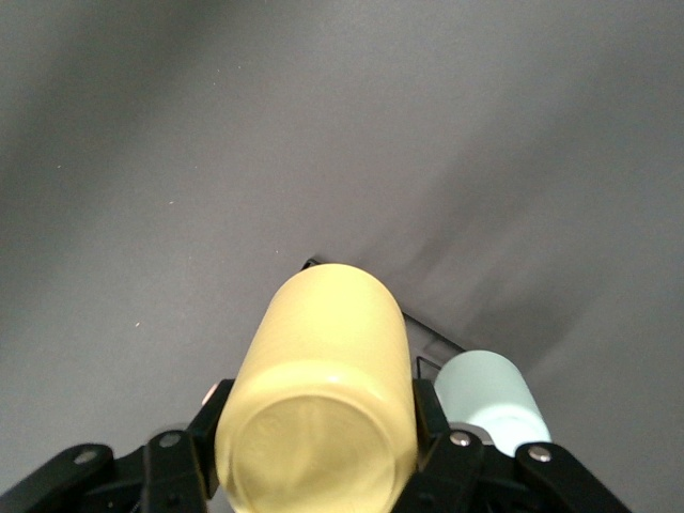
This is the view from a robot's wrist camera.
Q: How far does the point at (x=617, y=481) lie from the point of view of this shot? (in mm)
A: 437 mm
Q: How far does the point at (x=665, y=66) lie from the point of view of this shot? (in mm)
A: 366 mm
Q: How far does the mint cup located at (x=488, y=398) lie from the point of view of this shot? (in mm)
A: 272 mm
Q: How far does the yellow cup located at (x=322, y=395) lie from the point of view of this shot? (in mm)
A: 110 mm
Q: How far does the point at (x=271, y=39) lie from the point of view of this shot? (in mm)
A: 366 mm
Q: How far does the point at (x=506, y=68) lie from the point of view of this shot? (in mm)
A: 368 mm
